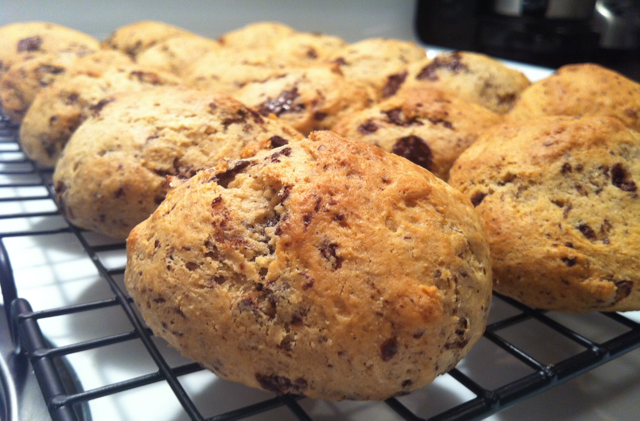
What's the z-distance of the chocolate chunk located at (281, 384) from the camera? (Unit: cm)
11.8 centimeters
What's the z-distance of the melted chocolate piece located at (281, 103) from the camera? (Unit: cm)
20.4 centimeters
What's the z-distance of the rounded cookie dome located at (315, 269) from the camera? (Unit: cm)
11.5 centimeters
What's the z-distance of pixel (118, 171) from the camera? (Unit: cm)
16.3 centimeters
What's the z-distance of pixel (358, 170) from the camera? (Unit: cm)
12.5 centimeters
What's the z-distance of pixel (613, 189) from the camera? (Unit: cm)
14.4 centimeters
